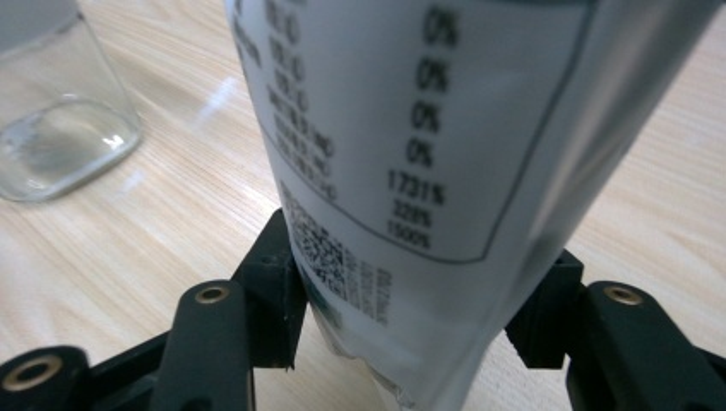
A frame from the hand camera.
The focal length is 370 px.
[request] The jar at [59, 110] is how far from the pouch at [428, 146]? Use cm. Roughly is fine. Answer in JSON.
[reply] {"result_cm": 26}
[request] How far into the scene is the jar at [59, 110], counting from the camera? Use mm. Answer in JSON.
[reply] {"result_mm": 213}
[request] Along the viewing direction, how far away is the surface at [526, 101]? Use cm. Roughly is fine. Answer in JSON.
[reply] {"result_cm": 3}
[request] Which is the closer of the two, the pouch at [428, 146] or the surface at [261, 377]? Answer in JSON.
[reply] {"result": "pouch at [428, 146]"}
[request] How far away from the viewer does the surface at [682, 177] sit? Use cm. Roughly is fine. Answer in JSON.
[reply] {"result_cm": 20}
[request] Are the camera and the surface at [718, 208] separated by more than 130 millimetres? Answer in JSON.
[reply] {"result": true}
